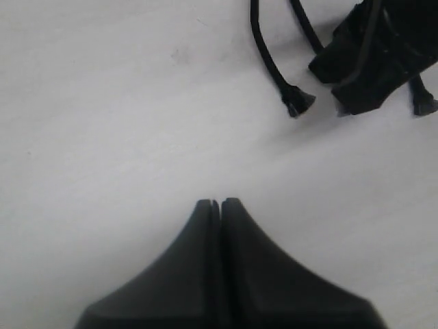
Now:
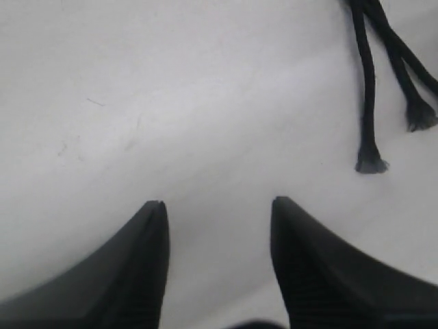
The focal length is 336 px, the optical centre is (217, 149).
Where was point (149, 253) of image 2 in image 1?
on the gripper
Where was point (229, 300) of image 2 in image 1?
[295, 190]
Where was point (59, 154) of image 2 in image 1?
[176, 55]
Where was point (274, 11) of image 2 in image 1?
out of view
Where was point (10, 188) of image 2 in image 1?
[140, 75]
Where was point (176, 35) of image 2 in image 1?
out of view
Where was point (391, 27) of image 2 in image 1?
out of view
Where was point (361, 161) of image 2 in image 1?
[413, 94]
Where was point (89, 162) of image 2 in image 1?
[197, 64]
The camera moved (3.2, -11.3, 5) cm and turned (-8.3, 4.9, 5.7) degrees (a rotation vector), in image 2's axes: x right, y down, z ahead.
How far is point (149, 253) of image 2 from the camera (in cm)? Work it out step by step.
Same point in image 1: it moves with the camera, so can't triangulate
Depth ≈ 9.2 cm
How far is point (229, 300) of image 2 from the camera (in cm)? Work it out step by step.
Same point in image 1: (295, 190)
Lens distortion: small
Corrected for the turn = (295, 190) rotated by (8.3, -4.9, -5.7) degrees = (266, 135)
Shift in y = 135 − 300 = -165 px
Pixels from centre = 135 − 149 = -14 px
Depth = (focal length × move down − pixels from centre × move ahead) / shift = (336 × (-11.3) − (-14) × 5) / (-165) = (-3796.8 − (-70)) / (-165) = -3726.8 / (-165) = 22.6 cm
